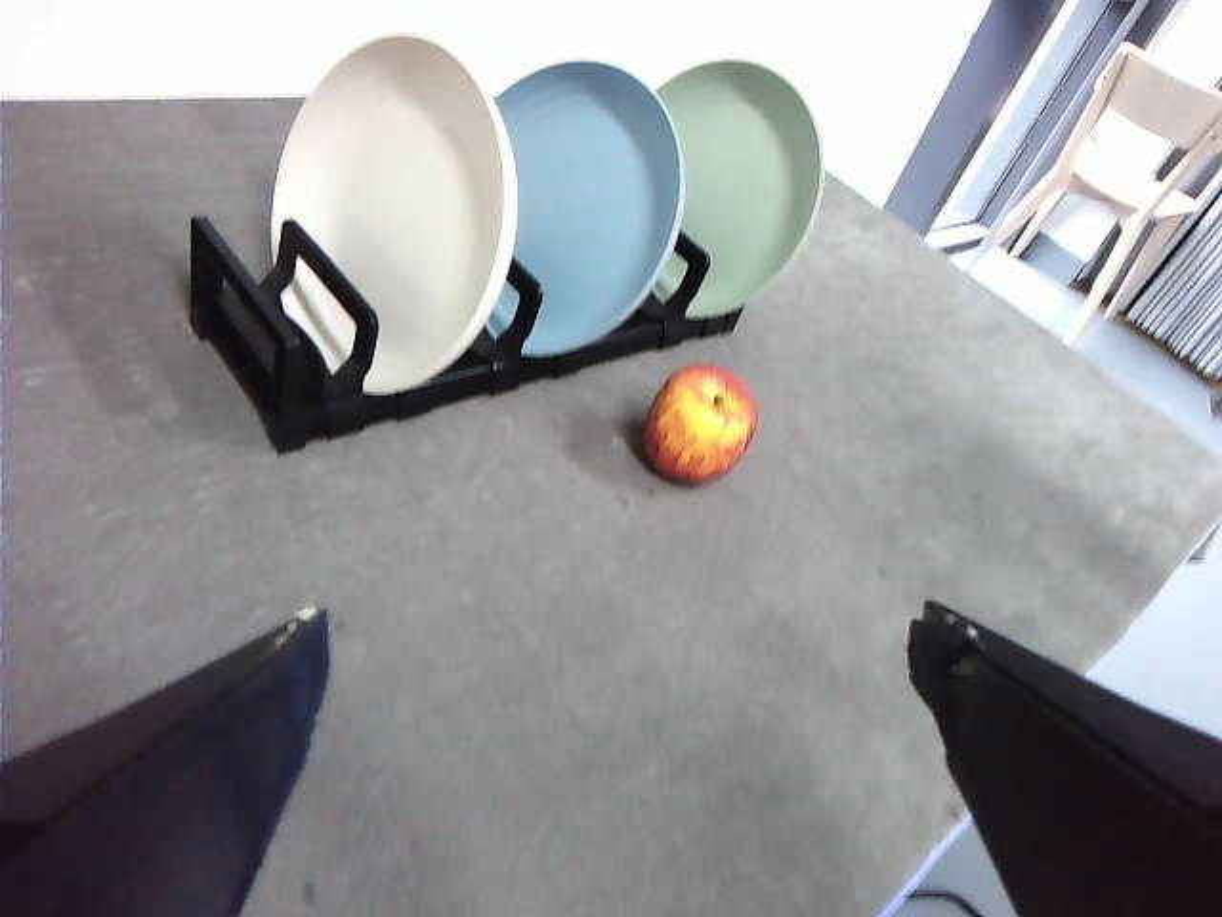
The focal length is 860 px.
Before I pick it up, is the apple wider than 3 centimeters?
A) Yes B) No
A) Yes
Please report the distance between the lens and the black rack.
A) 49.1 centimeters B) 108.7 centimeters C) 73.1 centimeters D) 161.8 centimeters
A) 49.1 centimeters
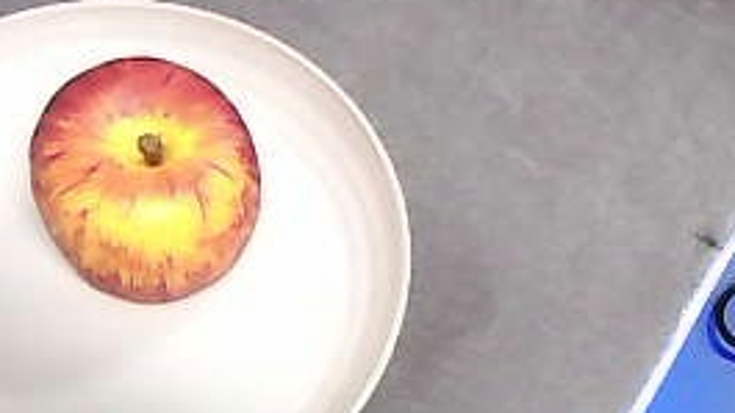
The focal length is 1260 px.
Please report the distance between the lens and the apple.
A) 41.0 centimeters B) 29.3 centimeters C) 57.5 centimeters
A) 41.0 centimeters
